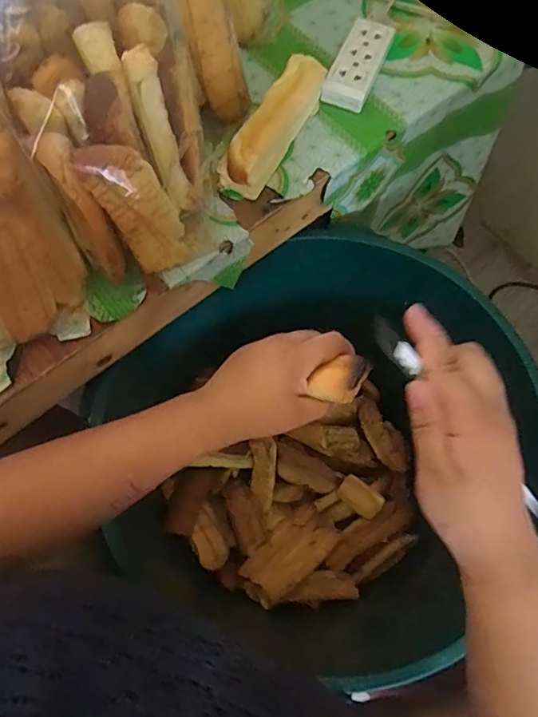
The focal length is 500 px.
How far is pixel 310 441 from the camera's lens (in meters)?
0.753

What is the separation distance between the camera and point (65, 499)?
0.316 m

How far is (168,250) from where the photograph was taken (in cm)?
41.8

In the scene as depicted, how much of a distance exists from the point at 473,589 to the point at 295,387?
16.2 cm

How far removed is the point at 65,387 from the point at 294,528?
39.1 centimetres

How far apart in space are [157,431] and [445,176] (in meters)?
0.547

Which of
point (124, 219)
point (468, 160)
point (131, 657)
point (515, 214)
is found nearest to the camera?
point (131, 657)

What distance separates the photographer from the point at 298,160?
0.482 meters

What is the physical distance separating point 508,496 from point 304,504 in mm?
494

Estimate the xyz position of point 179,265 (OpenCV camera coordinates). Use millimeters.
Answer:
(-78, -80, 435)

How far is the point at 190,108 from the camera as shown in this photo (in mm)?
376

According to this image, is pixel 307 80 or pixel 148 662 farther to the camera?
pixel 307 80

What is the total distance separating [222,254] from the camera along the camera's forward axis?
45.2cm

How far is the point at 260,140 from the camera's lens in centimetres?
44.0

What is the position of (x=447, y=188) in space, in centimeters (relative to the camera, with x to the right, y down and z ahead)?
(25.0, -23.8, 70.6)

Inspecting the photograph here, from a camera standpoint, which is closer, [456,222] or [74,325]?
[74,325]

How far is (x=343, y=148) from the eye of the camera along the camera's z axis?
0.491m

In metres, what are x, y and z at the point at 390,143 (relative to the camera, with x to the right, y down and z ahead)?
(0.124, -0.219, 0.513)

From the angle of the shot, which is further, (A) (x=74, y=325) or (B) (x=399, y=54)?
(B) (x=399, y=54)

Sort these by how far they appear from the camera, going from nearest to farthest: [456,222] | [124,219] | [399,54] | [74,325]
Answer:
[124,219] → [74,325] → [399,54] → [456,222]

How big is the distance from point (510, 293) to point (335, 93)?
81.6cm

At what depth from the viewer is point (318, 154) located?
0.487 meters

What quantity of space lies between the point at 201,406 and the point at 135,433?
1.88 inches
